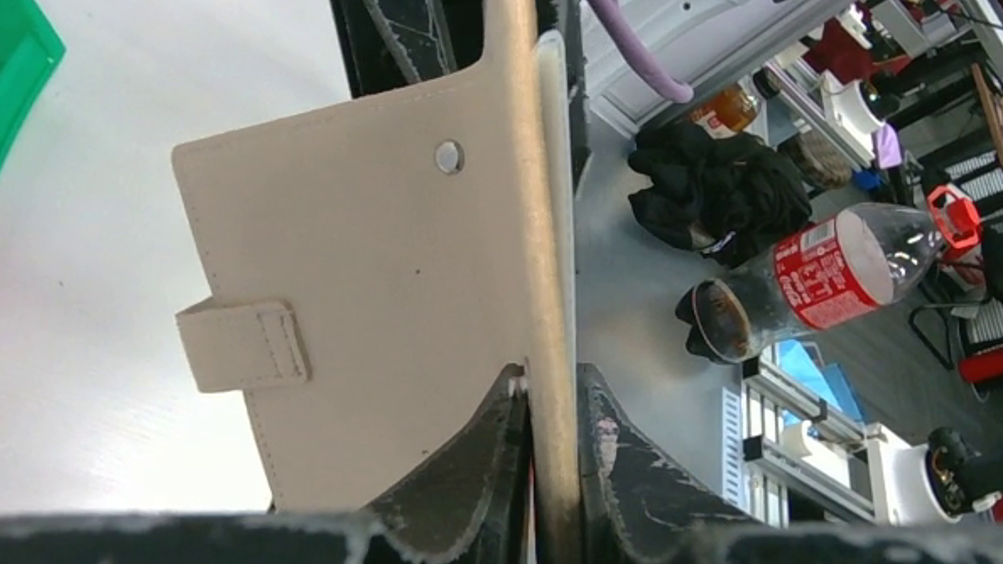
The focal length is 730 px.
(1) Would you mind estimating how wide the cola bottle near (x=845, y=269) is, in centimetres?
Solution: Around 10.0 centimetres across.
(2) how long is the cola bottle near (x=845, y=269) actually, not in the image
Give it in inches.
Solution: close to 12.3 inches
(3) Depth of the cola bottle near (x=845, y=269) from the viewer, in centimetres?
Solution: Roughly 71.6 centimetres from the viewpoint.
